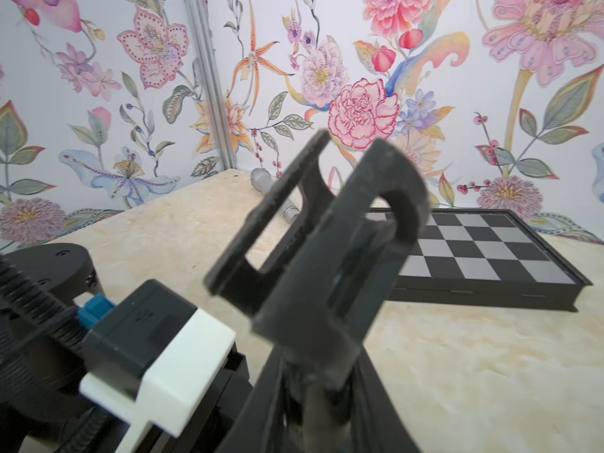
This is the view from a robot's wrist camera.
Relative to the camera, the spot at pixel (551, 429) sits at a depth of 19.3 cm.
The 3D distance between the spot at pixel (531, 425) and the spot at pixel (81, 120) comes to 78.3 cm.
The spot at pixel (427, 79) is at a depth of 41.9 cm.
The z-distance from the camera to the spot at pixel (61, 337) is 11.8 cm.
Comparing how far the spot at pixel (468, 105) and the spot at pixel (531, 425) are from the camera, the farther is the spot at pixel (468, 105).
